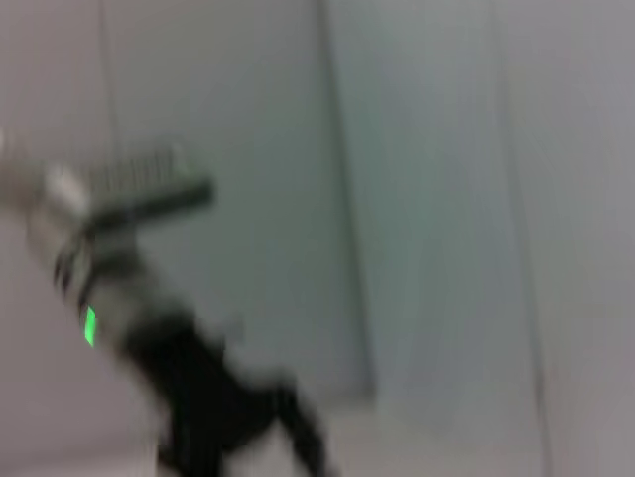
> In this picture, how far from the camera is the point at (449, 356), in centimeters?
84.1 centimeters.
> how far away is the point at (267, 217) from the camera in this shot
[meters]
0.995 meters.
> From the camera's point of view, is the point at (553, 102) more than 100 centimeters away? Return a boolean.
False
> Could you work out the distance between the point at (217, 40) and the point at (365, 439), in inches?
26.4 inches.
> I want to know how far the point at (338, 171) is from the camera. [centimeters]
103.3 centimeters.
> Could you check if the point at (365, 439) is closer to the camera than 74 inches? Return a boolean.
True
